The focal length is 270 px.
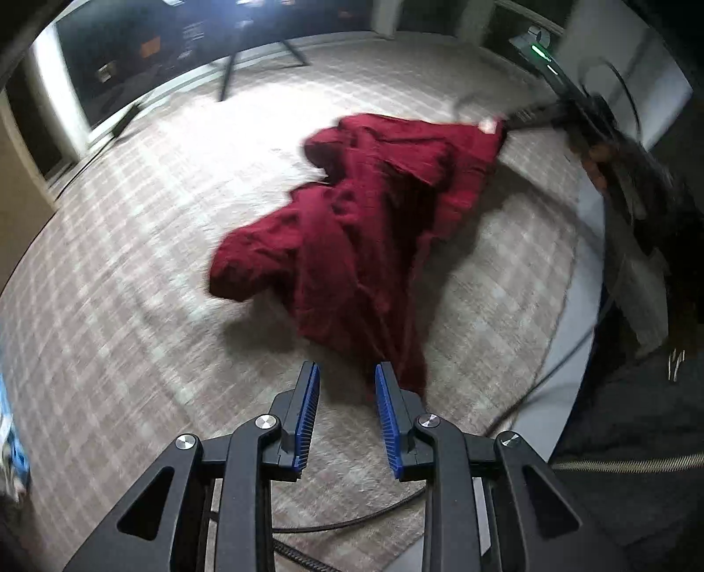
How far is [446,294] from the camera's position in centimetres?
17.9

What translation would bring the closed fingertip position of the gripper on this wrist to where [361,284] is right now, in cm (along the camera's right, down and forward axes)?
(0.6, -4.2, 1.5)

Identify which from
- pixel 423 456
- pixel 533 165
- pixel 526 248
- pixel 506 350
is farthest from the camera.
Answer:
pixel 533 165

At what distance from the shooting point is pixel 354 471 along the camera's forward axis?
0.424 feet

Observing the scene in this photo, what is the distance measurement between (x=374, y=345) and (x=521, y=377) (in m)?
0.12

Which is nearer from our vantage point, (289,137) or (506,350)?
(506,350)

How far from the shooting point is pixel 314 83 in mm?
288

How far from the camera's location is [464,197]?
194mm

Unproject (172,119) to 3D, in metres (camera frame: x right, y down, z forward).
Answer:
(-0.238, -0.238, 0.243)

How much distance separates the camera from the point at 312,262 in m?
0.14

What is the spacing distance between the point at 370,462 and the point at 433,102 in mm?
420

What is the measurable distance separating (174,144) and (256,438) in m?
0.31

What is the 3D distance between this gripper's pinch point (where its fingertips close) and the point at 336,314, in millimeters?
30

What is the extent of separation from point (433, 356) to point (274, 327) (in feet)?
0.32

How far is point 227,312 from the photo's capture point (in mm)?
157

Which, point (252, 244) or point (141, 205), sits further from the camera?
point (141, 205)

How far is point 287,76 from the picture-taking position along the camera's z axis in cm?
29.7

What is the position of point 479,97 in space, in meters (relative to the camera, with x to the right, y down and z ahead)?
(0.230, -0.356, 0.343)

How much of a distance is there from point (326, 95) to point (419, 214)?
23.5 cm

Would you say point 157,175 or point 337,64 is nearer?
point 157,175

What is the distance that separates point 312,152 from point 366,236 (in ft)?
0.33

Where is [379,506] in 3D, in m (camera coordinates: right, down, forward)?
(0.017, 0.121, 0.122)

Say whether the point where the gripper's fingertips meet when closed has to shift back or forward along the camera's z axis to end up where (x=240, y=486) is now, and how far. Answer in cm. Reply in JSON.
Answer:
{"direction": "back", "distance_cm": 8.1}

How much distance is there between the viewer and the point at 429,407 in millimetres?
148

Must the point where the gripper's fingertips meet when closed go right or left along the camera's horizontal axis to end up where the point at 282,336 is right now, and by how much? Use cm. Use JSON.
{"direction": "left", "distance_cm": 4.0}

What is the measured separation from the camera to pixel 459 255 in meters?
0.19

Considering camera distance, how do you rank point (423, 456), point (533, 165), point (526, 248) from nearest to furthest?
point (423, 456) < point (526, 248) < point (533, 165)
